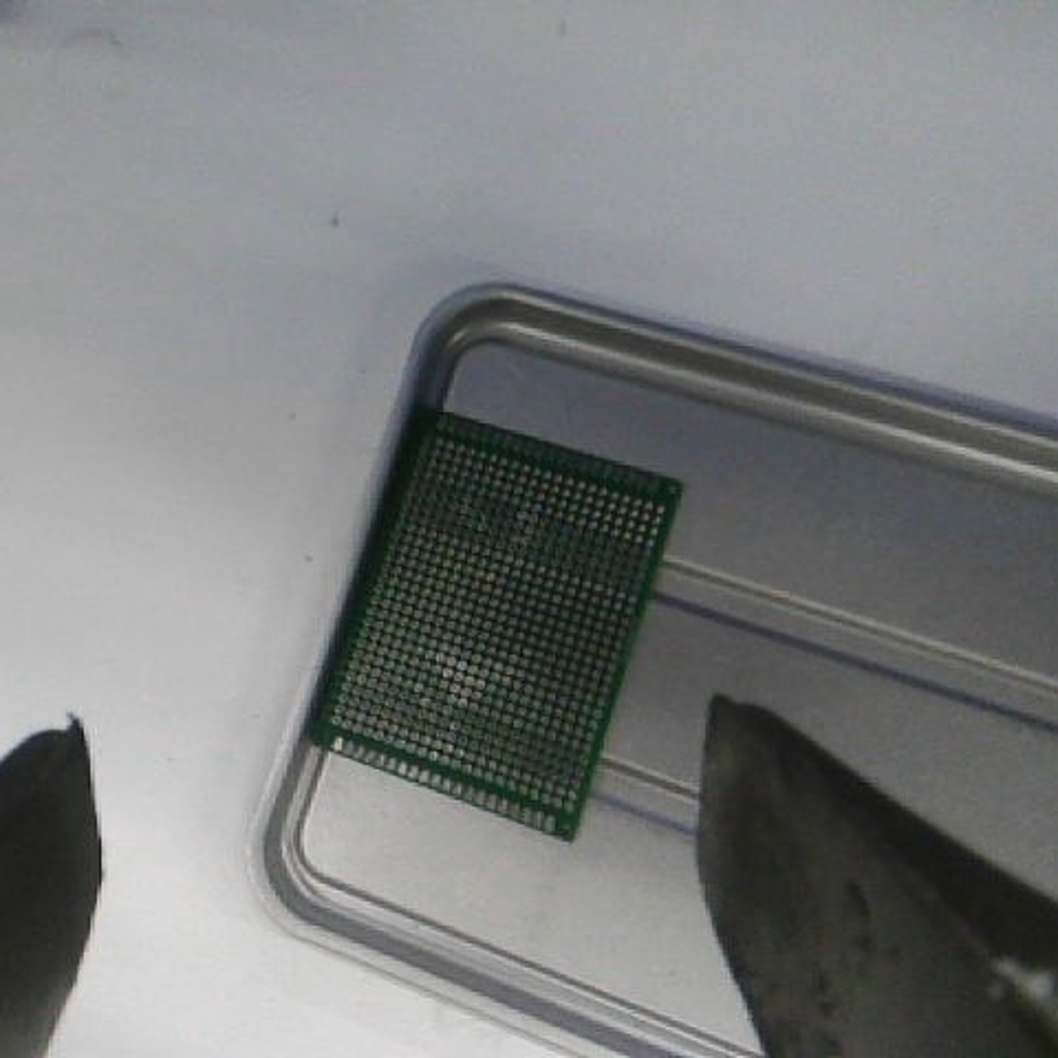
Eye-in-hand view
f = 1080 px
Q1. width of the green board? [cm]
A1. 6.2 cm

